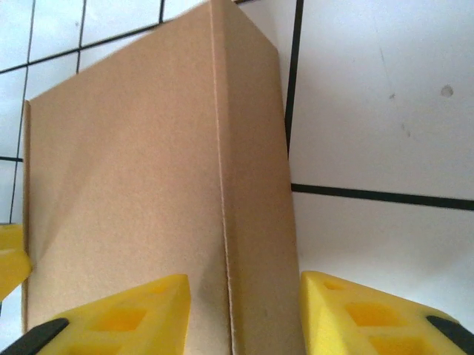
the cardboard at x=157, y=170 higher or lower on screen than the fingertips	higher
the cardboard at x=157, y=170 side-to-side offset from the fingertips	3.3 cm to the left
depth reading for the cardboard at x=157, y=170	11.3 cm
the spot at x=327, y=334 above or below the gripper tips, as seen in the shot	below
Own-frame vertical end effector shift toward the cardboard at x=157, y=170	up
